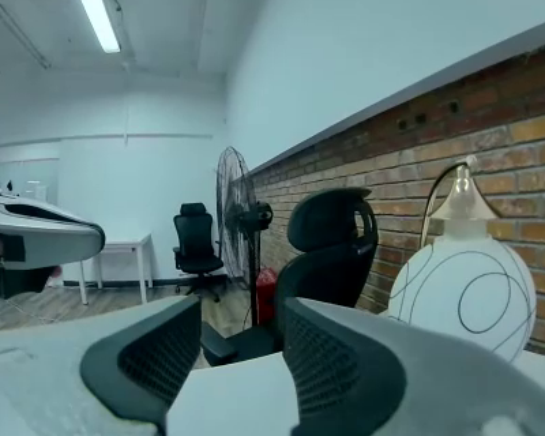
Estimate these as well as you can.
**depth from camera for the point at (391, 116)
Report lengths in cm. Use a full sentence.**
The range from the camera to the point at (391, 116) is 66.2 cm.

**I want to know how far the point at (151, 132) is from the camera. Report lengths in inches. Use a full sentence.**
Measured from the camera, the point at (151, 132) is 92.8 in away.

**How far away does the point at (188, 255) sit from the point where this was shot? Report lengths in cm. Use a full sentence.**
The range from the camera to the point at (188, 255) is 242.1 cm.

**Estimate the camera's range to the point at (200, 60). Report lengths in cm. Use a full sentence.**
From where the picture was taken, the point at (200, 60) is about 218.3 cm away.

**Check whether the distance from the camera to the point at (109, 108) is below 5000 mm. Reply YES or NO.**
YES

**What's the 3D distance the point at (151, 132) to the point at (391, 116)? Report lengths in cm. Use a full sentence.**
distance from the point at (151, 132) to the point at (391, 116) is roughly 276.0 cm

